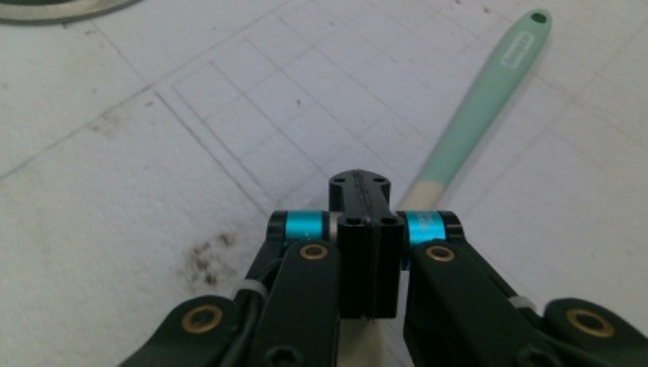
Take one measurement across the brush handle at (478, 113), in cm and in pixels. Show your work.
Physical size: about 1.4 cm
Edges: (461, 102), (491, 122)
Size in the image = sqrt((491 - 461)^2 + (122 - 102)^2) = 36 px
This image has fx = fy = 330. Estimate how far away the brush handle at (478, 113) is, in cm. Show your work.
Distance = focal length * physical size / size in the image = 330 * 1.4 / 36 = 12.8 cm
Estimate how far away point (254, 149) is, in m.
0.13
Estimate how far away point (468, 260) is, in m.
0.07
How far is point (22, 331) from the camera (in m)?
0.10
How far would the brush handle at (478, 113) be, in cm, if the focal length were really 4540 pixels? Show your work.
Distance = focal length * physical size / size in the image = 4540 * 1.4 / 36 = 176.6 cm
